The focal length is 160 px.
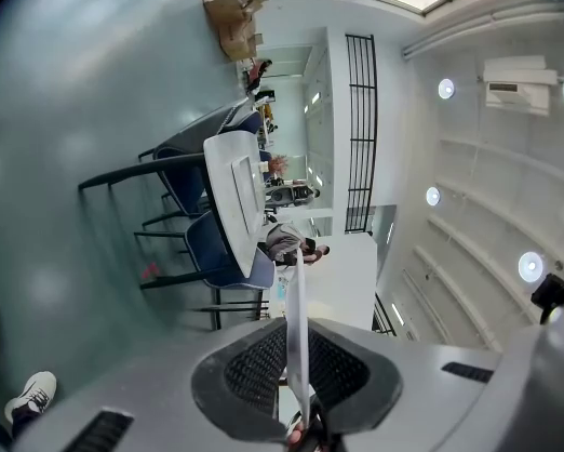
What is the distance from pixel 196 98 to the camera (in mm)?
1638

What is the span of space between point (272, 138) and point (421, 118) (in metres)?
5.343

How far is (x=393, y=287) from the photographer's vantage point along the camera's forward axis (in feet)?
19.977

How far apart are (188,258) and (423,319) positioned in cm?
704.7

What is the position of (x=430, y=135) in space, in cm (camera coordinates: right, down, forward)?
(429.5, -275.4, 344.0)

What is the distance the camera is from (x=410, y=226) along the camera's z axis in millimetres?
4896

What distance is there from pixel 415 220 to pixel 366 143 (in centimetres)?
321.3

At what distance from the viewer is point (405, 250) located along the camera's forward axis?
5332mm

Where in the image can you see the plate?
(296, 316)

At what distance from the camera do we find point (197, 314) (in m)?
1.318

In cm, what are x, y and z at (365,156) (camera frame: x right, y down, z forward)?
(234.4, -201.4, 415.7)

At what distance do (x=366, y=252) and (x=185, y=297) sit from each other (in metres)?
4.366

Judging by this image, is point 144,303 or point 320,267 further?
point 320,267

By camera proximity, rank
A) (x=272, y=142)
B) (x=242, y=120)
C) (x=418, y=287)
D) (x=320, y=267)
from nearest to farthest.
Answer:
(x=242, y=120)
(x=320, y=267)
(x=418, y=287)
(x=272, y=142)

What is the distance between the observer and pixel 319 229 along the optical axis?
5808 millimetres

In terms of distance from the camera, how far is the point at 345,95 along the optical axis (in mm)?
3460

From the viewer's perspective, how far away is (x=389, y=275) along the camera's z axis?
5960mm

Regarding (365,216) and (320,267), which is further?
(365,216)
